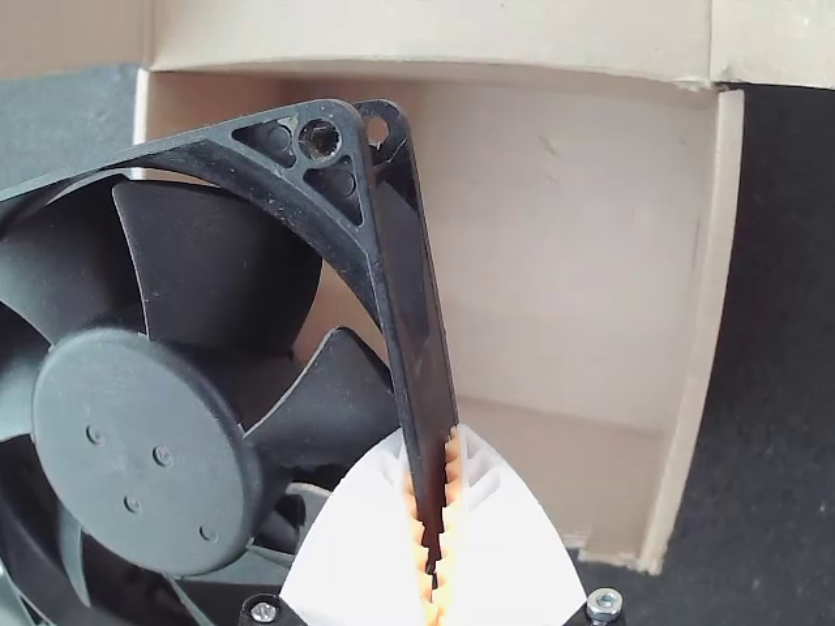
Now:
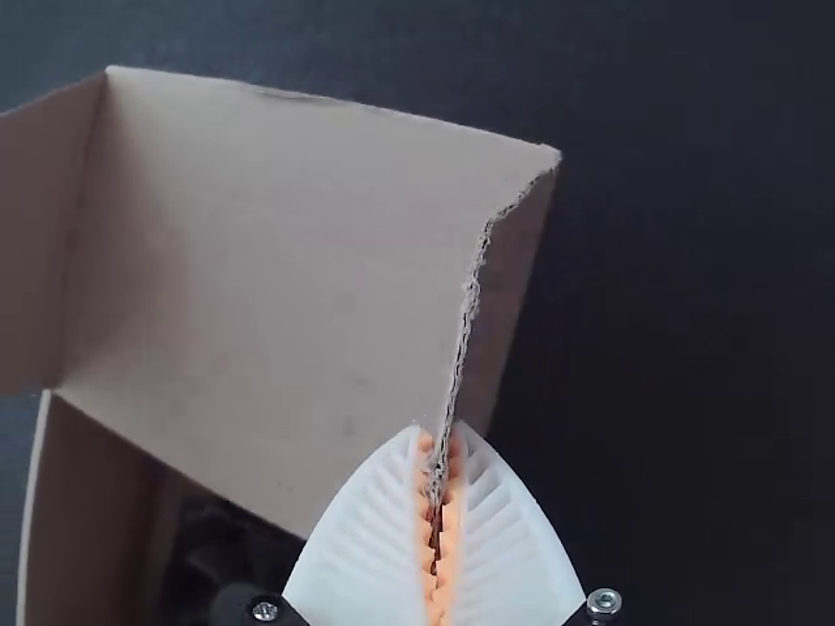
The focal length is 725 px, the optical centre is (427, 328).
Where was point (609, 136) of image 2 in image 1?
out of view
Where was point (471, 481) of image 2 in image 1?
moved
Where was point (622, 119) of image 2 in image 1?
out of view
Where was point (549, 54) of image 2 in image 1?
out of view
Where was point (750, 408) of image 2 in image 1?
out of view
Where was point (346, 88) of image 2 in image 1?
out of view
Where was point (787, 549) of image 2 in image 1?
out of view
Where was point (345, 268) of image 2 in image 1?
out of view
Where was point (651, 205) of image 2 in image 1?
out of view
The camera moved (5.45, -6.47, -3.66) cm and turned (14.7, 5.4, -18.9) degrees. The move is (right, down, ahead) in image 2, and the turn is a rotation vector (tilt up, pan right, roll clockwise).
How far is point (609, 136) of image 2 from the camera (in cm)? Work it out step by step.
Match in image 1: out of view, so can't triangulate
Depth by eye ≈ 27.8 cm
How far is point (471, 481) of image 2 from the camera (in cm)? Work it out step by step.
Match in image 1: it moved, so can't triangulate
Depth by eye ≈ 13.2 cm
